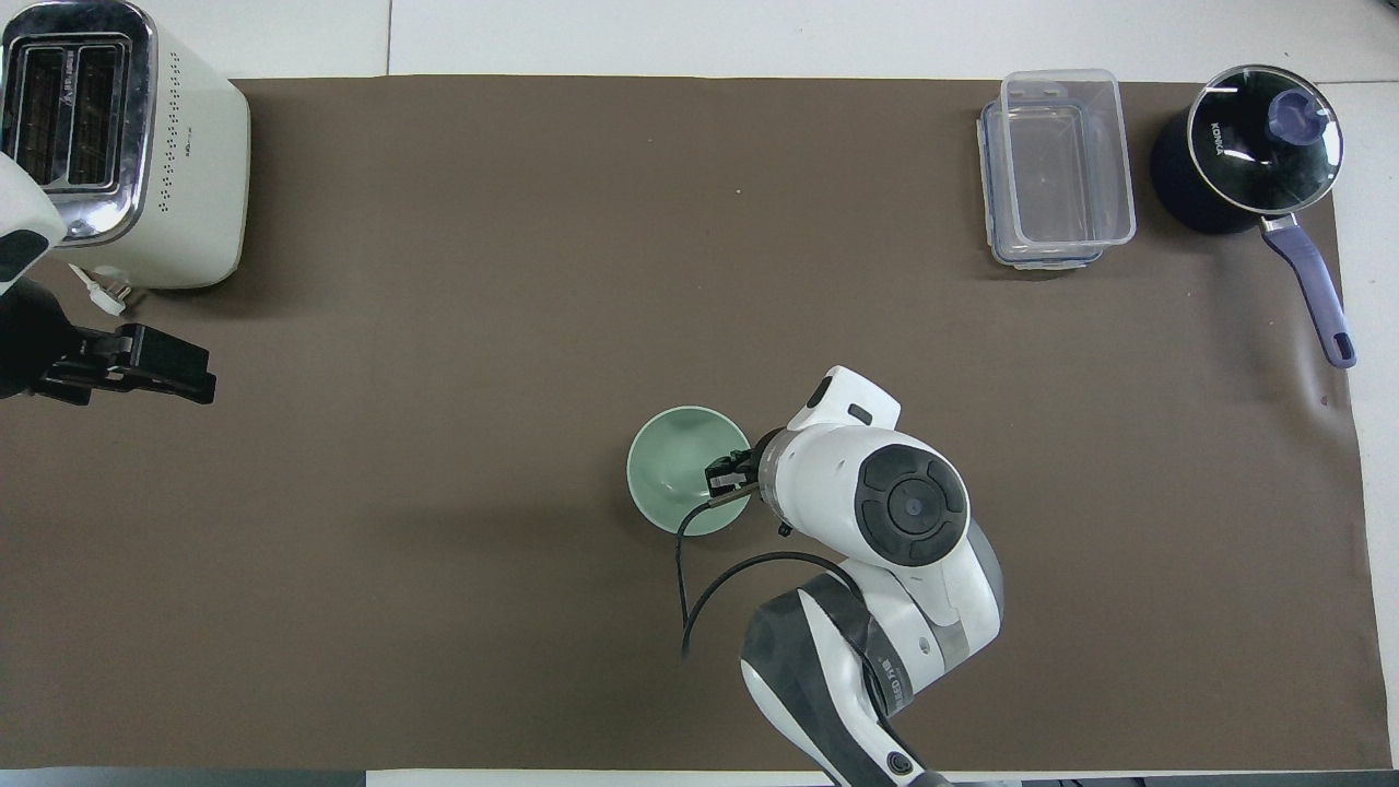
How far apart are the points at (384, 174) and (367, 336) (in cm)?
19.5
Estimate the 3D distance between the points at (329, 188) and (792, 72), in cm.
57.0
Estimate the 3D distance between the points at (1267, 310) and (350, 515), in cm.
108.0
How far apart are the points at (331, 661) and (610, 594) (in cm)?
31.0
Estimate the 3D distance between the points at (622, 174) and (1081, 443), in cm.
61.5
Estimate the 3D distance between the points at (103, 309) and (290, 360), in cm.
22.1
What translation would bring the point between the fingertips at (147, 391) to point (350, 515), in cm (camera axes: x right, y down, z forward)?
0.3, 13.8, 30.5
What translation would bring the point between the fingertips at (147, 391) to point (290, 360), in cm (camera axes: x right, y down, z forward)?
-7.5, -3.7, 32.4
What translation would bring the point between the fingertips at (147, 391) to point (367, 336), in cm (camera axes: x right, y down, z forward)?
1.2, -6.5, 32.9
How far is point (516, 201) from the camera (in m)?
0.886
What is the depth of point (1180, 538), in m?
0.840
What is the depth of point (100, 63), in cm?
73.8
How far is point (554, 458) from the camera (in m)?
0.850
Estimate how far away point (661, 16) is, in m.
0.915
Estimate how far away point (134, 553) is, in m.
0.842
